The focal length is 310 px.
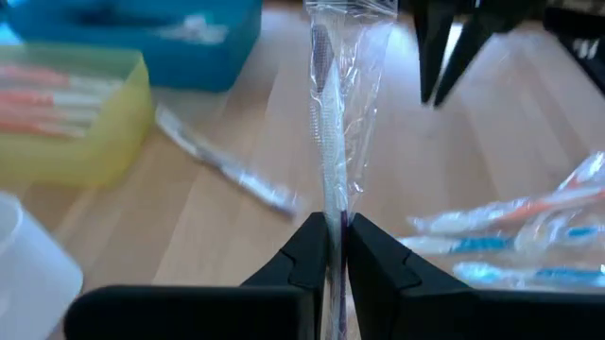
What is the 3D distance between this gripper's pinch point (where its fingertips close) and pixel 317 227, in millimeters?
20

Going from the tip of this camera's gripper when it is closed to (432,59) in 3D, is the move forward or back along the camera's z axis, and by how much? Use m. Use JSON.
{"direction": "forward", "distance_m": 0.077}

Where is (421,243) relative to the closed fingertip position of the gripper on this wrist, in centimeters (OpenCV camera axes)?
(8.4, 3.8, 13.8)

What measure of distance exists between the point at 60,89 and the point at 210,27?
0.714 ft

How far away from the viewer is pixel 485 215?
0.869 feet

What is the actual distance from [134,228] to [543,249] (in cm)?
33.6

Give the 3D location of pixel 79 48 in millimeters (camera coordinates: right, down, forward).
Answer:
(-220, -121, 295)

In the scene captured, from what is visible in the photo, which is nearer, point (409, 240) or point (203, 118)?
point (409, 240)

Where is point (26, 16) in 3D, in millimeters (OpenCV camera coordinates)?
(-318, -179, 347)

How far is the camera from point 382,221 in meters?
0.262

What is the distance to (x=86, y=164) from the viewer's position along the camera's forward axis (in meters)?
0.245

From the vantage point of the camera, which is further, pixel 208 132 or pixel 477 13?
pixel 208 132

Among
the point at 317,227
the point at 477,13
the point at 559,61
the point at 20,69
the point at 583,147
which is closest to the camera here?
the point at 317,227

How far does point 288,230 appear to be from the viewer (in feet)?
0.830

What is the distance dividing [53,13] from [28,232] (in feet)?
1.159

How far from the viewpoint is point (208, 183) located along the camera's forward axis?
11.03 inches

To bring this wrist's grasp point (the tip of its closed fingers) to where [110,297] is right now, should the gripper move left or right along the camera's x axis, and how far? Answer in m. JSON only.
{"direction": "left", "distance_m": 0.033}

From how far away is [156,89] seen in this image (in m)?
0.366

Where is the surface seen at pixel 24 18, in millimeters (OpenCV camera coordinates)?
(-317, -175, 343)

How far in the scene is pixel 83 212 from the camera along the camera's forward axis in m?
0.256

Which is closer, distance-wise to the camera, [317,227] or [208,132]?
[317,227]

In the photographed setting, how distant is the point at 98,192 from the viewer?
0.885ft

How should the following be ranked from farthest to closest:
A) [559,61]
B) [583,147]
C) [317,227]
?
[559,61]
[583,147]
[317,227]

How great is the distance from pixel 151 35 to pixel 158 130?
0.097 meters

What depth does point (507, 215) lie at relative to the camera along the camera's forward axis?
267 mm

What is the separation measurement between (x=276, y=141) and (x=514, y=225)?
0.763ft

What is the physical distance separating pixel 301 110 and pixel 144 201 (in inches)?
7.37
